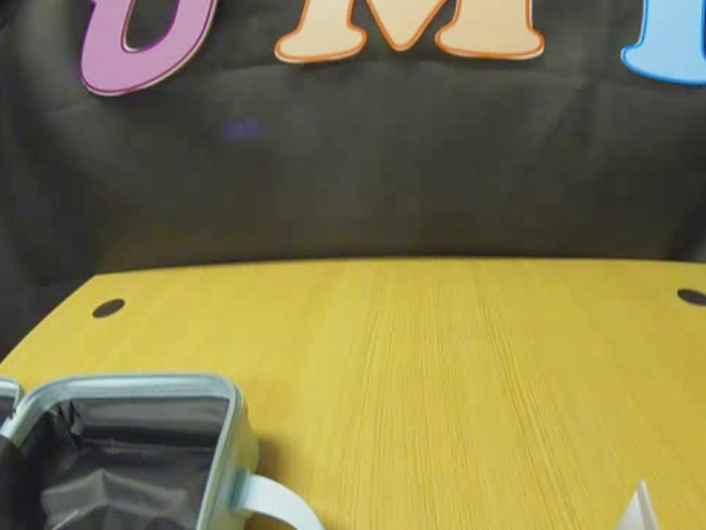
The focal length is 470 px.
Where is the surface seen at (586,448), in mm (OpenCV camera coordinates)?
(165, 152, 281)

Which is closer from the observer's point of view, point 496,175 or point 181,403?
point 181,403

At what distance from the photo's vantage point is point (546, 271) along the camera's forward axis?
0.583 metres

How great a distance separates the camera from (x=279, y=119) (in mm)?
591

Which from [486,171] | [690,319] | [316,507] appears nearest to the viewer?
[316,507]

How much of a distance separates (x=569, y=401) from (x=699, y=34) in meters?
0.629

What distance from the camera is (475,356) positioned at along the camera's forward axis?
415mm

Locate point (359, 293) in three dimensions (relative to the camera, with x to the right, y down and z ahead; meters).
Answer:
(0.008, 0.038, 0.570)

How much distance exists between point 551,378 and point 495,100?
411 millimetres

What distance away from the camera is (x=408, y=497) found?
0.885 feet

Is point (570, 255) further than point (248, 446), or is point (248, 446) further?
point (570, 255)

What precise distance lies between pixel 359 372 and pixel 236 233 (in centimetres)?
35.0

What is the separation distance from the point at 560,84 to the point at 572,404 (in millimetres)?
471

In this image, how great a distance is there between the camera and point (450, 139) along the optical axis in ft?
1.931

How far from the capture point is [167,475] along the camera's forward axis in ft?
0.946

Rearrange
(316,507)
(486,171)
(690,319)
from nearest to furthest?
(316,507)
(690,319)
(486,171)

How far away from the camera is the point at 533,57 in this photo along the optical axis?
527 mm

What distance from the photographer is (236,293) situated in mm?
606

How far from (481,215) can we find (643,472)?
460mm

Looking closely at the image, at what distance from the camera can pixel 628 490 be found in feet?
0.768

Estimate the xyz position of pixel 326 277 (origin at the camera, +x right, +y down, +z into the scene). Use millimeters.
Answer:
(-36, 17, 623)

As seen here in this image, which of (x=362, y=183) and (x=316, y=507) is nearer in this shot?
(x=316, y=507)

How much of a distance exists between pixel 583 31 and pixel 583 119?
14.9 centimetres
